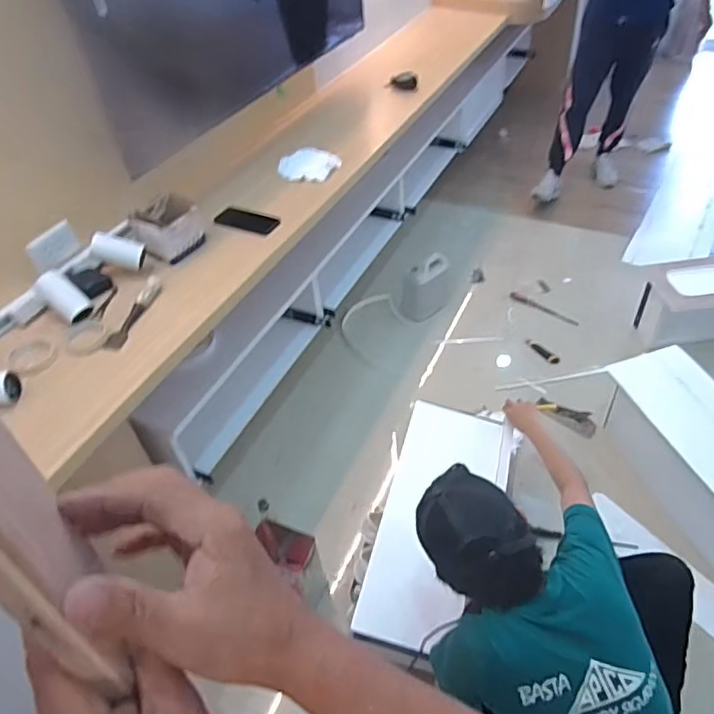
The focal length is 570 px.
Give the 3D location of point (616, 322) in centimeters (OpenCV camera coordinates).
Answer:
(99.3, -13.2, 212.3)

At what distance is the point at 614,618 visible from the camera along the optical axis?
914mm

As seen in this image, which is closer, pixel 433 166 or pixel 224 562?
pixel 224 562

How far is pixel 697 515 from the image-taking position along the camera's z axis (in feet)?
4.88

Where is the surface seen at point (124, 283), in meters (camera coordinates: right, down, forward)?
(-0.504, -0.160, 1.299)

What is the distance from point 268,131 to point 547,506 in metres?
1.38

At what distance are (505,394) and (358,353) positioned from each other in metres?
0.55

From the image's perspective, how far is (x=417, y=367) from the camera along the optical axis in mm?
2136

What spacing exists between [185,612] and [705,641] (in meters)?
1.46

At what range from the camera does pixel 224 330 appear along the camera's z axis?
1.47 meters

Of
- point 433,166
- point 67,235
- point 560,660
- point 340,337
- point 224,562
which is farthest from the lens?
point 433,166

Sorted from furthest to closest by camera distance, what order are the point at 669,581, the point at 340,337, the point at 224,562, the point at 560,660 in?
the point at 340,337 → the point at 669,581 → the point at 560,660 → the point at 224,562

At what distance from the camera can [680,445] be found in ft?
4.96

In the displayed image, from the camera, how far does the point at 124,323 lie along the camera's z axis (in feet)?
3.96

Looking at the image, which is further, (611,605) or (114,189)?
(114,189)

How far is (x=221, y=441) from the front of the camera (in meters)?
1.57

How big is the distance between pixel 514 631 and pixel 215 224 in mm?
1137

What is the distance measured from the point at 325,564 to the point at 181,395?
574 mm

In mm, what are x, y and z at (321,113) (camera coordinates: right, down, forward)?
(-113, -793, 1890)

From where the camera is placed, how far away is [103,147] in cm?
132.9

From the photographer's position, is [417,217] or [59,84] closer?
[59,84]

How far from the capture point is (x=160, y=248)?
52.94 inches

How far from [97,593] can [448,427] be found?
1.30 meters
